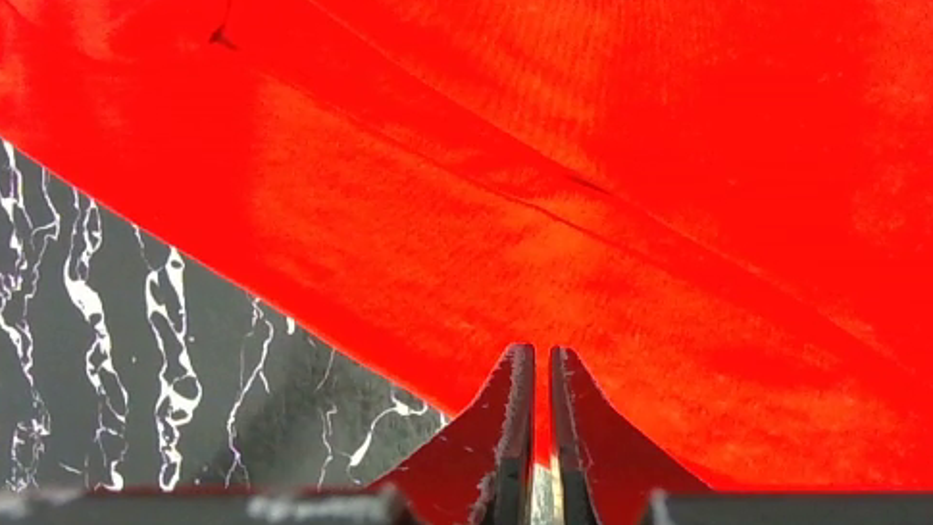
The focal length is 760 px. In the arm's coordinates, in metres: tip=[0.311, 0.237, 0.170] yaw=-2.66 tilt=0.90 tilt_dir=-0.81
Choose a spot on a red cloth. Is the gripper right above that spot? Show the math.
Red cloth: at (470, 81)
Spot straight below the gripper: (671, 310)
Error right in the picture ≈ -0.080 m
Error up in the picture ≈ 0.093 m
Picture right, in the arm's axes = (cos(yaw), sin(yaw)) = (cos(-2.66), sin(-2.66)) = (-0.886, -0.463)
Picture up, in the arm's axes = (-sin(yaw), cos(yaw)) = (0.463, -0.886)
Move = error right × picture right + error up × picture up = -0.080 × (-0.886, -0.463) + 0.093 × (0.463, -0.886) = (0.114, -0.045) m
Goal = tip + move = (0.311, 0.237) + (0.114, -0.045) = (0.425, 0.192) m
Length of the move = √(0.114² + (-0.045)²) = 0.123 m
Lined up (within 0.02 m)? 0.123 ≥ 0.02, so no
